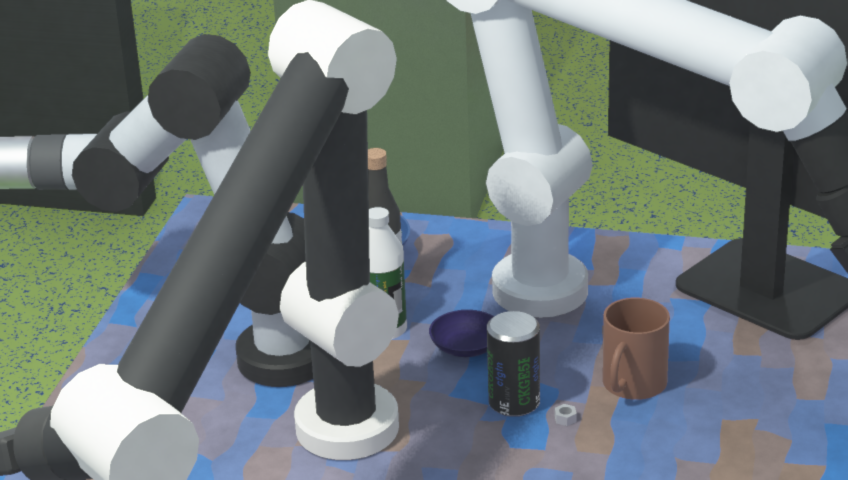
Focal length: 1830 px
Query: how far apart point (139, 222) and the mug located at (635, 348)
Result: roughly 2.07 m
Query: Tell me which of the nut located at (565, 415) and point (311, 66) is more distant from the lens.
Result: the nut located at (565, 415)
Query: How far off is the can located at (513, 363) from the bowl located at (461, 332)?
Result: roughly 0.22 m
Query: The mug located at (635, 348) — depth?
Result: roughly 2.31 m
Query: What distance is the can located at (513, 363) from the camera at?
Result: roughly 2.28 m
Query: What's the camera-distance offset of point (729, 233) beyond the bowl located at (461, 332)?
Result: roughly 1.54 m
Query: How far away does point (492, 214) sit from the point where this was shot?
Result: roughly 4.14 m
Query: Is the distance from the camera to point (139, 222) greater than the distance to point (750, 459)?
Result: yes
